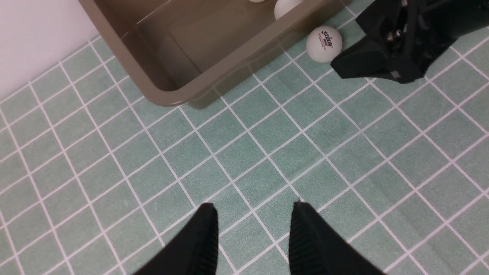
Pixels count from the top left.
Input: What width must the gripper clear to close on the plain ball seen at (325, 41)? (Unit: mm) Format: JSON
Output: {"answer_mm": 41}
Input: Where along the depth axis is the plain ball seen at (325, 41), counting from the camera? (Unit: mm) Format: JSON
Output: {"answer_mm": 392}
